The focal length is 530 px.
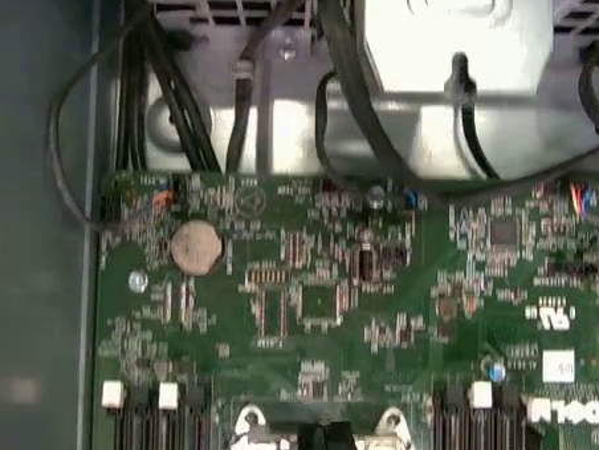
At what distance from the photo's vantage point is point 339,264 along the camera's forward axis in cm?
21.1

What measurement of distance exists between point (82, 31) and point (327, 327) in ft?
0.479

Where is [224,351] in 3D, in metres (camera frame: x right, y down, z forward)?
(-0.030, 0.050, 0.208)

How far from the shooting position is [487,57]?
0.133m

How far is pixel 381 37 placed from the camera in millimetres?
133

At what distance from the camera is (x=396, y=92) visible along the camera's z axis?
13.3 cm

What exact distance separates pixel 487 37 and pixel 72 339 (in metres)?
0.170

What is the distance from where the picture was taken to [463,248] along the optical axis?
0.696 feet

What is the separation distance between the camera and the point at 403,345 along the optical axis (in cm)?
21.0

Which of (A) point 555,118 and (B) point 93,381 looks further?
(A) point 555,118

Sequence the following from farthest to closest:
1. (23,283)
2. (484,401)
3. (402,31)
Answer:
(484,401) → (23,283) → (402,31)

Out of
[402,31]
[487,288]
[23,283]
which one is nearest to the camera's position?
[402,31]

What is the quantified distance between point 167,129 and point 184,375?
4.07 inches

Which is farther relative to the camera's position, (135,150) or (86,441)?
(135,150)

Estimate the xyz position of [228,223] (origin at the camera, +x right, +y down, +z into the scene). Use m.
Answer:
(-0.028, -0.001, 0.211)

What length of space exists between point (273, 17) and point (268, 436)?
0.530ft

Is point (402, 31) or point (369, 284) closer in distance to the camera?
point (402, 31)

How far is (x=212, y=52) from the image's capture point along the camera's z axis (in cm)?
23.3

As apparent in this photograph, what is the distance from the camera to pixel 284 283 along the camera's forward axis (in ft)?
0.689

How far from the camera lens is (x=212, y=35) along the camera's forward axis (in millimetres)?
229

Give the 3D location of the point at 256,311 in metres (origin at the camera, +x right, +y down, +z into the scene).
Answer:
(-0.017, 0.034, 0.209)

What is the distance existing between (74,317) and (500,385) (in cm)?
16.0

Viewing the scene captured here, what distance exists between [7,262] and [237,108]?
0.381 feet
